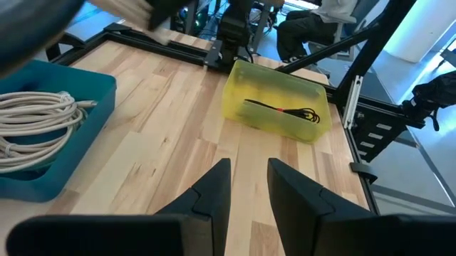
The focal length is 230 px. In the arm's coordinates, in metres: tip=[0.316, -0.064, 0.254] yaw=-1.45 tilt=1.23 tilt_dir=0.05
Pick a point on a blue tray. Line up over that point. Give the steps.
Blue tray: at (35, 185)
Where the gripper would land: below the picture
Offset right in the picture ≈ -0.221 m
Offset up in the picture ≈ 0.103 m
Picture right, in the arm's axes = (cos(yaw), sin(yaw)) = (cos(-1.45), sin(-1.45)) = (0.121, -0.993)
Picture up, in the arm's axes = (-sin(yaw), cos(yaw)) = (0.993, 0.121)
Move = offset right × picture right + offset up × picture up = -0.221 × (0.121, -0.993) + 0.103 × (0.993, 0.121) = (0.076, 0.232) m
Target = tip + move = (0.316, -0.064) + (0.076, 0.232) = (0.392, 0.168) m
Length of the move = √(0.076² + 0.232²) = 0.244 m
Lined up to begin with (within 0.02 m)? 0.244 ≥ 0.02, so no
